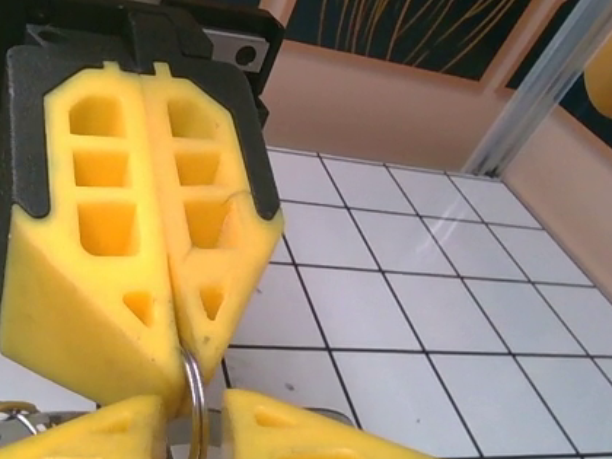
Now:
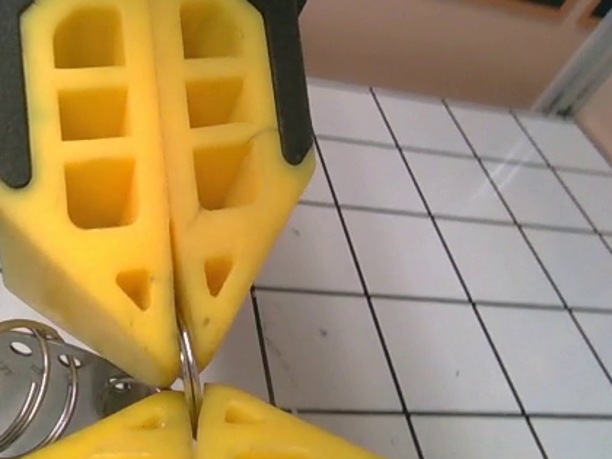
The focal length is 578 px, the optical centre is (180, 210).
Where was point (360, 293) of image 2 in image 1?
[322, 347]
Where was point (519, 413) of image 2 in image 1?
[478, 457]
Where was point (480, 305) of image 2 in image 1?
[433, 354]
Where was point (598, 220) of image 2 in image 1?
[530, 271]
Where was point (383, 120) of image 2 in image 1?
[332, 183]
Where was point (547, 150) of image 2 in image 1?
[479, 208]
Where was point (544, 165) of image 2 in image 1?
[478, 221]
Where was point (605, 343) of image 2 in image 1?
[548, 385]
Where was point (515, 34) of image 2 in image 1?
[443, 103]
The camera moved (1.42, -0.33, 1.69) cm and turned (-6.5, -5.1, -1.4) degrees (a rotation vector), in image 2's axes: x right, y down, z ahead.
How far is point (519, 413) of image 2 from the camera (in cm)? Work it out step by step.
Same point in image 1: (478, 457)
Lens distortion: small
With the camera's turn undone = (478, 457) rotated by (6.5, 5.1, 1.4) degrees = (526, 401)
Disparity in y = 401 - 413 = -12 px
Pixels from centre = 401 - 210 = 191 px
Depth = (focal length * move down - pixels from centre * move ahead) / disparity = (578 * (-0.33) - 191 * 1.69) / (-12) = (-190.74 - 322.79) / (-12) = -513.53 / (-12) = 42.8 cm
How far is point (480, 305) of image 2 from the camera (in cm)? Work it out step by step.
Same point in image 1: (433, 354)
Lens distortion: small
With the camera's turn undone = (433, 354) rotated by (6.5, 5.1, 1.4) degrees = (487, 298)
Disparity in x = 487 - 480 = 7 px, too small to triangulate
Depth: about 49.3 cm
